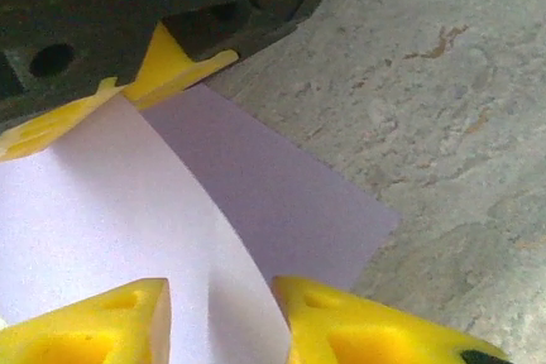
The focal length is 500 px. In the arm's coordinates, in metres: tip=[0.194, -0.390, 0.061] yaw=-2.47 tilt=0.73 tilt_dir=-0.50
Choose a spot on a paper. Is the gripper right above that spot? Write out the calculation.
Paper: at (307, 224)
Spot straight below the gripper: (271, 282)
Offset right in the image ≈ 0.010 m
Offset up in the image ≈ 0.015 m
Image right, in the arm's axes = (cos(yaw), sin(yaw)) = (cos(-2.47), sin(-2.47)) = (-0.783, -0.622)
Image up, in the arm's axes = (-sin(yaw), cos(yaw)) = (0.622, -0.783)
Move = offset right × image right + offset up × image up = 0.010 × (-0.783, -0.622) + 0.015 × (0.622, -0.783) = (0.001, -0.018) m
Target = tip + move = (0.194, -0.390) + (0.001, -0.018) = (0.195, -0.408) m
Length of the move = √(0.001² + (-0.018)²) = 0.018 m
Lined up (within 0.02 m)? 0.018 < 0.02, so yes
